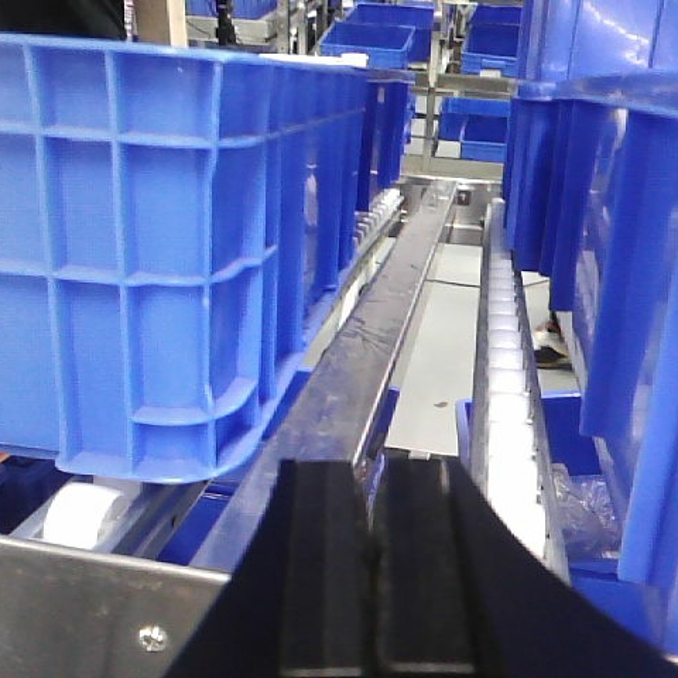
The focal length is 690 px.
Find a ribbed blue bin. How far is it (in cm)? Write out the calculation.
Location: (125, 242)
Edge pixels: (127, 478), (161, 47)
Size in pixels = √((161 − 127)² + (478 − 47)²) = 432 px
True size ≈ 15.7 cm
Distance = focal length × true size ÷ size in pixels = 690 × 15.7 ÷ 432 = 25.1 cm
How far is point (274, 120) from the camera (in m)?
0.281
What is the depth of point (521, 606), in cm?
7.4
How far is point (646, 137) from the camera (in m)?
0.273
